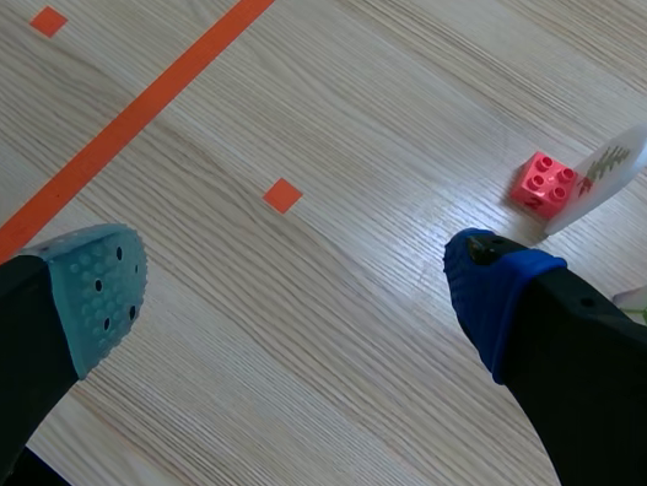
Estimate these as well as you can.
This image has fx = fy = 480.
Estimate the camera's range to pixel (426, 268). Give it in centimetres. Approximately 32.4 centimetres
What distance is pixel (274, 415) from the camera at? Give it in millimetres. Approximately 292 millimetres
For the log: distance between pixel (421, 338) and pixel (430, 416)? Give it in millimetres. Approximately 49 millimetres
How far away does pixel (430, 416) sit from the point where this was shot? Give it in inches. Approximately 11.8 inches
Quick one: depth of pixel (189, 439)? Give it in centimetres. Approximately 28.5 centimetres
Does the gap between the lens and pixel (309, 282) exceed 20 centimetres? Yep
